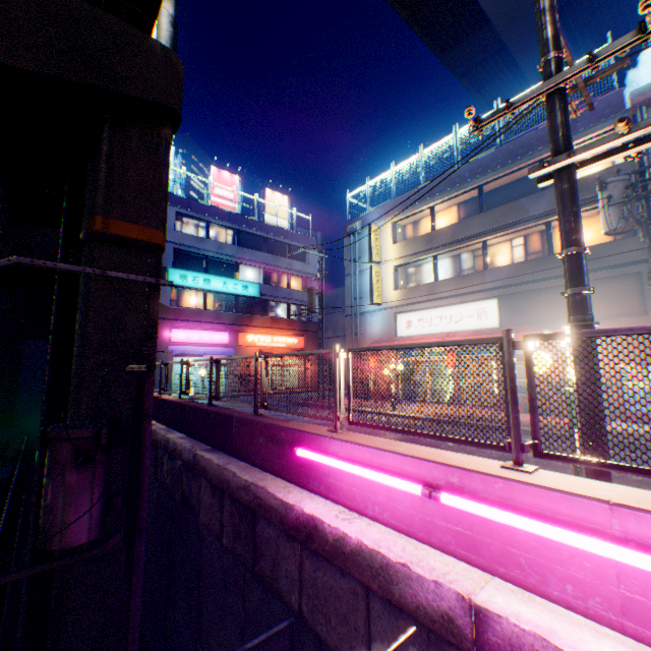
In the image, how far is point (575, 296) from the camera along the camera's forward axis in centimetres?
334

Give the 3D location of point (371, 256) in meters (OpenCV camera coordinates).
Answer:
(2.98, -4.42, 20.94)

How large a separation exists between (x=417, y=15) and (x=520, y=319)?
73.7 feet

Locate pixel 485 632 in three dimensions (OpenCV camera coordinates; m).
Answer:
(1.15, 2.20, 2.34)

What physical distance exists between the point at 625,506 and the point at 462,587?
132 centimetres

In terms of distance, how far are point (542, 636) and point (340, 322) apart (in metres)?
37.0

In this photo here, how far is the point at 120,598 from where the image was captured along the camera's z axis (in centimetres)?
635

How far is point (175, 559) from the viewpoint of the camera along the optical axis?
7.93m

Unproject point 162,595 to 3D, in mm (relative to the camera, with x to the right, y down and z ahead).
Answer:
(-4240, 7013, 8453)

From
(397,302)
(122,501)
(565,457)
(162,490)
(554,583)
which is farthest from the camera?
(397,302)

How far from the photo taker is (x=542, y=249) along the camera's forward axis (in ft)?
50.2

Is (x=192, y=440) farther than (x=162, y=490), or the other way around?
(x=162, y=490)

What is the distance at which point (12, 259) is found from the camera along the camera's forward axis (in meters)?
4.59

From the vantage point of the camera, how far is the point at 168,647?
7816 millimetres

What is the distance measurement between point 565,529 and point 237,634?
224 inches

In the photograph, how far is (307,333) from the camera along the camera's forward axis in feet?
108

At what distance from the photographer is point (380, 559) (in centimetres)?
308

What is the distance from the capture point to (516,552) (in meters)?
2.69

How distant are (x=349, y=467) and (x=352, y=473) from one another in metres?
0.30

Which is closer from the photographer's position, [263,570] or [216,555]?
[263,570]

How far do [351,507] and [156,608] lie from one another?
856cm

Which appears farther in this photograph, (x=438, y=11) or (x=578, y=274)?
(x=438, y=11)

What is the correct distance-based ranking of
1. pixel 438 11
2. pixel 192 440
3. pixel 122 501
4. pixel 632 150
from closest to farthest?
pixel 632 150, pixel 122 501, pixel 192 440, pixel 438 11
